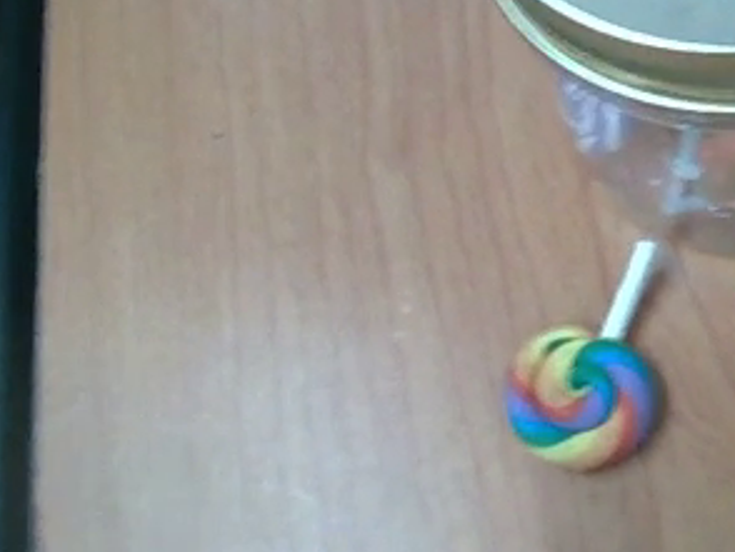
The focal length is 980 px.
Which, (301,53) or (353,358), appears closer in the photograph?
(353,358)

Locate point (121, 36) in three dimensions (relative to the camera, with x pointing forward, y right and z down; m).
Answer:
(0.248, -0.059, -0.058)

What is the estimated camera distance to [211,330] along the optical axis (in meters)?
0.206

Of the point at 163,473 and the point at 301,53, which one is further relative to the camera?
the point at 301,53

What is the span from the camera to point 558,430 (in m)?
0.164

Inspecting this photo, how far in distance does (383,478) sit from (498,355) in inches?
1.21

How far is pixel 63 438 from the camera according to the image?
8.23 inches

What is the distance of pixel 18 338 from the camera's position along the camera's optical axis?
0.227 m

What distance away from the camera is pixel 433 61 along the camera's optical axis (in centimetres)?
21.1

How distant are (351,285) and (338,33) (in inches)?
2.44

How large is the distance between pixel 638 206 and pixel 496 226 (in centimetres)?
3.0

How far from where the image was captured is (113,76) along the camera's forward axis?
244 millimetres

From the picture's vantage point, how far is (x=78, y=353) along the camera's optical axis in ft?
0.709

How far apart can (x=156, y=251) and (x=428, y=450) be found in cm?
7.9

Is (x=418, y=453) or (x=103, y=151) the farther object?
(x=103, y=151)

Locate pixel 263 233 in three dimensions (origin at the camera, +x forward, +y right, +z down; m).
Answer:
(0.210, -0.021, -0.009)

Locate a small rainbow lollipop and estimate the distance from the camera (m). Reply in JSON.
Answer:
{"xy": [588, 398], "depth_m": 0.164}

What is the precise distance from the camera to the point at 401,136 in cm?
20.7
